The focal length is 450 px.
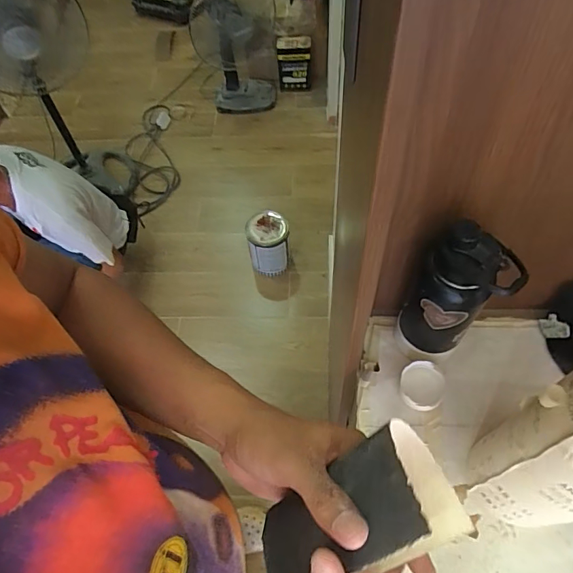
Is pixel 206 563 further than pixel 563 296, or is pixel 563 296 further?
pixel 563 296

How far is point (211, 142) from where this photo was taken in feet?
7.597

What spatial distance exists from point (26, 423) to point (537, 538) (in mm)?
596

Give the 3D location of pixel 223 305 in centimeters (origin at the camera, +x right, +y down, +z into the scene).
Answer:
(-25.6, 7.7, 180.3)

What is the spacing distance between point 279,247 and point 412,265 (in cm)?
119.1

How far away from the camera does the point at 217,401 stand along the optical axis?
344 mm

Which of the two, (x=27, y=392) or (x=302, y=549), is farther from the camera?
(x=302, y=549)

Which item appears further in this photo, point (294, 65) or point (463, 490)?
point (294, 65)

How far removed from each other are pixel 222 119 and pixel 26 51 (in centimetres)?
106.2

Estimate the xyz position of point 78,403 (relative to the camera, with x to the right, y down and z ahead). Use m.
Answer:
(-0.128, 0.072, 0.274)

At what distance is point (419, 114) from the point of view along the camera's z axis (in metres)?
0.457

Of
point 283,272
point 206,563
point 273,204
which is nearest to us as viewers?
point 206,563

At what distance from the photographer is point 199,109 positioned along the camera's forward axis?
8.224 ft

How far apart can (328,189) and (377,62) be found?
96.6cm

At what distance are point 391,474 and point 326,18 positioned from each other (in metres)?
2.645

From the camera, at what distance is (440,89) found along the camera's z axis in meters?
0.433

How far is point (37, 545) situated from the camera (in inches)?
9.36

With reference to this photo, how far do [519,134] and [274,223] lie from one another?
1.304 m

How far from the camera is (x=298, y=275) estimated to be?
1.780 meters

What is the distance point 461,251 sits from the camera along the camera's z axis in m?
0.479

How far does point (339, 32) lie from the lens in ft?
7.224

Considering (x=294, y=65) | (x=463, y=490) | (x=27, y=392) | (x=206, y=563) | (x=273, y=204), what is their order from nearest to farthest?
1. (x=27, y=392)
2. (x=206, y=563)
3. (x=463, y=490)
4. (x=273, y=204)
5. (x=294, y=65)

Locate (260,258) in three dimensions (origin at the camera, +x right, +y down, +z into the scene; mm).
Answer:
(-105, -114, 1813)
